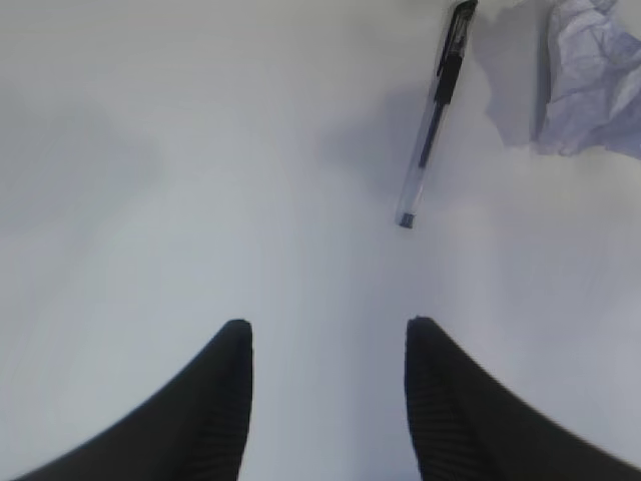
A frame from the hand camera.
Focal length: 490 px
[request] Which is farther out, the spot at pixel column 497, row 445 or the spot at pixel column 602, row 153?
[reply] spot at pixel column 602, row 153
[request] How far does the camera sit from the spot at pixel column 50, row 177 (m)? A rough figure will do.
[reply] 0.29
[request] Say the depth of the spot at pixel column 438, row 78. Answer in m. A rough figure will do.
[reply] 0.32
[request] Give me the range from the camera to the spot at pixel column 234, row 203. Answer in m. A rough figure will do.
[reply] 0.30
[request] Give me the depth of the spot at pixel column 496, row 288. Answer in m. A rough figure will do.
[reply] 0.32
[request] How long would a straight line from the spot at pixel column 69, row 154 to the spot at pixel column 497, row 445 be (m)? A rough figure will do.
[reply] 0.29
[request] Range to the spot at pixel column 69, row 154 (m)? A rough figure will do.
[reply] 0.29
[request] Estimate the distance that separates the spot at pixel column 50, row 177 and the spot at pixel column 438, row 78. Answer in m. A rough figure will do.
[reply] 0.24
